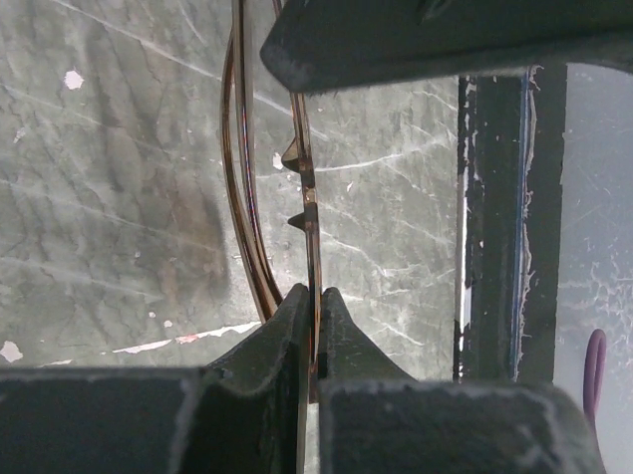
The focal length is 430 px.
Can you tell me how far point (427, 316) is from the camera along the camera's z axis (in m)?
0.29

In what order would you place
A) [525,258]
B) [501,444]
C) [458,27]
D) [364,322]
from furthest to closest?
[525,258]
[364,322]
[458,27]
[501,444]

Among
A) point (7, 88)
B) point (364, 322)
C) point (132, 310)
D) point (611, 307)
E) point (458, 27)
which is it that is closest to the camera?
point (458, 27)

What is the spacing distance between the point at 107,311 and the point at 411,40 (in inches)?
6.77

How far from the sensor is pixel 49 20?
0.565 ft

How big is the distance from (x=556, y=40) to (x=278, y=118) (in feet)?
0.54

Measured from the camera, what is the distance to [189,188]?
20.5 centimetres

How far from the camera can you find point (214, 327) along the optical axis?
0.22 m

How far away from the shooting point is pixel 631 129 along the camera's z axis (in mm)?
400

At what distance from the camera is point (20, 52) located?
0.17 metres

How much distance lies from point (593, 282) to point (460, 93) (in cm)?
24.2

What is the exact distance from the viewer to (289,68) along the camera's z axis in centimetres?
9.5

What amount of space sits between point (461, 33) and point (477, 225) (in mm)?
248

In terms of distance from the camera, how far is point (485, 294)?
0.32 meters

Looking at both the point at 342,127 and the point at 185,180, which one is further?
the point at 342,127

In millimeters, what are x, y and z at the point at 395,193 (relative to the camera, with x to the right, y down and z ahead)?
(49, -27, 267)

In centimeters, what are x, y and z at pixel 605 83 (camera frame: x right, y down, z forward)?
(25.7, -13.7, 36.8)

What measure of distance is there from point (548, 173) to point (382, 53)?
307 millimetres

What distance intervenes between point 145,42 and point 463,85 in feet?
0.66

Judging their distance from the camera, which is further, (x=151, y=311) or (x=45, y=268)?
(x=151, y=311)

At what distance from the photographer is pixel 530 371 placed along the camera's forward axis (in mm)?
353

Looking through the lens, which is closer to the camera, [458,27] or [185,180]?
[458,27]

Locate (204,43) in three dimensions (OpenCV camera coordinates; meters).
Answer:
(-0.052, -0.090, 0.202)
